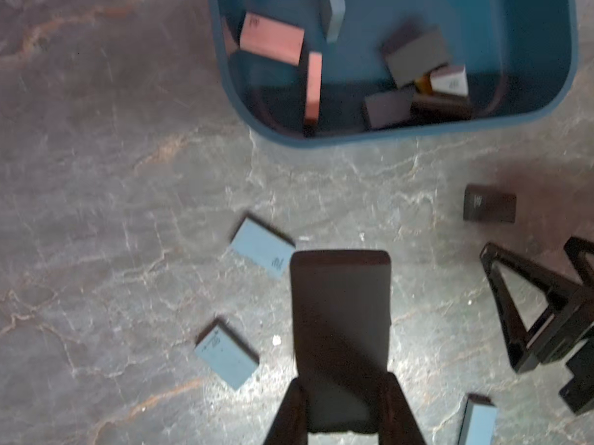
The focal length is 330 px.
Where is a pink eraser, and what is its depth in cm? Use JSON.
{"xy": [272, 38], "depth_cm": 24.4}
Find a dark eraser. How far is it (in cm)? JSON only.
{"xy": [487, 203], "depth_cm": 28.5}
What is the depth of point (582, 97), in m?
0.311
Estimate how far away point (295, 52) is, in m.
0.246
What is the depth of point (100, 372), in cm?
24.2
